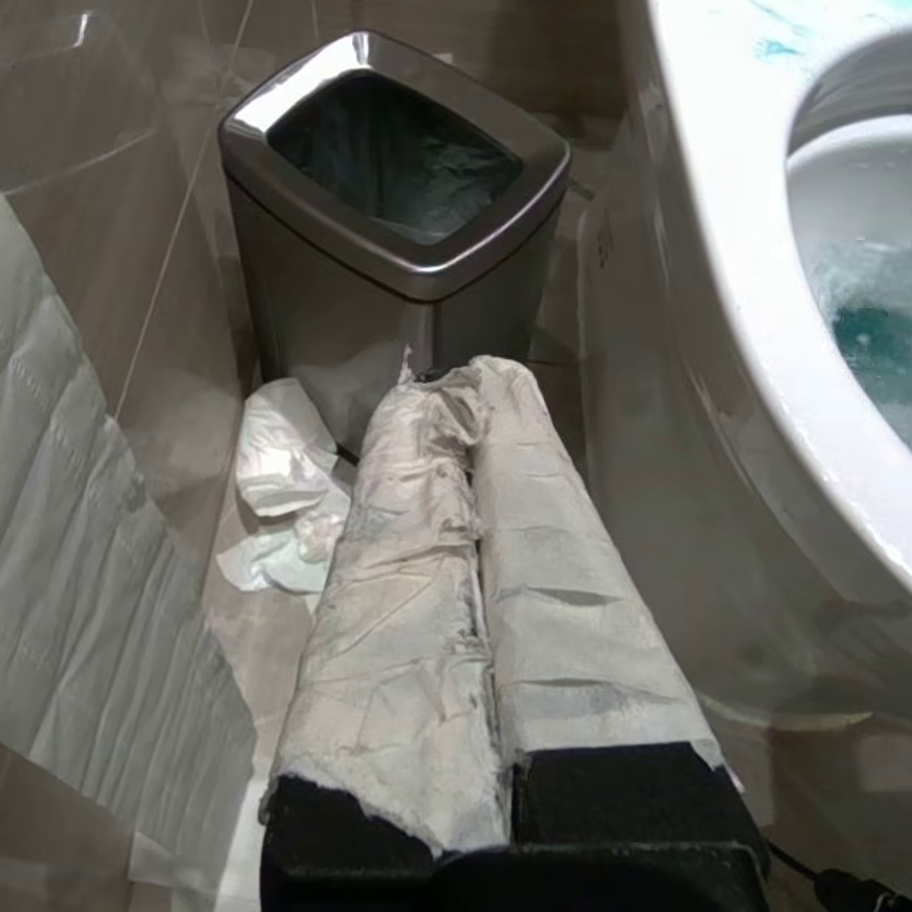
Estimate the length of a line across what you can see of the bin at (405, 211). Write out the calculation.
Real size: about 27.5 cm
Opposite edges: (248, 301), (551, 129)
Apparent size = sqrt((551 - 248)^2 + (301 - 129)^2) = 348 px
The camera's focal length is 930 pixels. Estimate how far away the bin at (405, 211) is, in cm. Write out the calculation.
Distance = focal length * real size / apparent size = 930 * 27.5 / 348 = 73.5 cm
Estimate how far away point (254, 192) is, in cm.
65.6
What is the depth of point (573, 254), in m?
1.015
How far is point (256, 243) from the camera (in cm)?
70.6
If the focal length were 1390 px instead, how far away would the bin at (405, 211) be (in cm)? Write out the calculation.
Distance = focal length * real size / apparent size = 1390 * 27.5 / 348 = 109.8 cm
